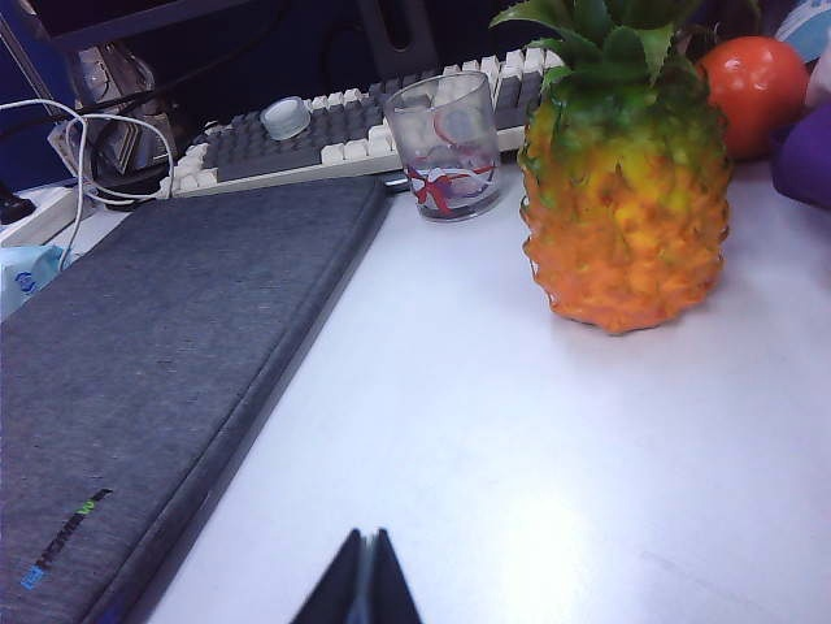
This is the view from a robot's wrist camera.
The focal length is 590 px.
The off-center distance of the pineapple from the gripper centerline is 92 millimeters to the right.
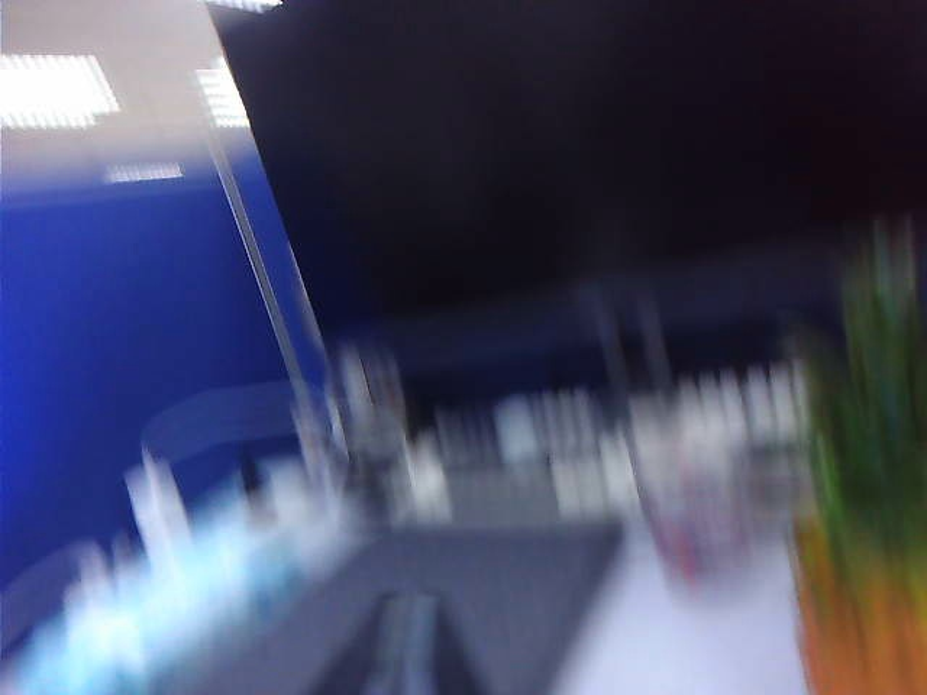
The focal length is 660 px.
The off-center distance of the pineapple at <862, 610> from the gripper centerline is 172 millimeters to the right.
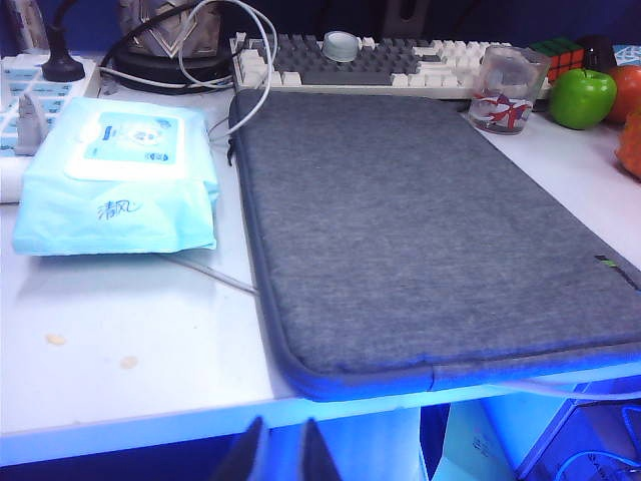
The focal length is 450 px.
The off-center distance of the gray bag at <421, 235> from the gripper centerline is 74 millimeters to the right.
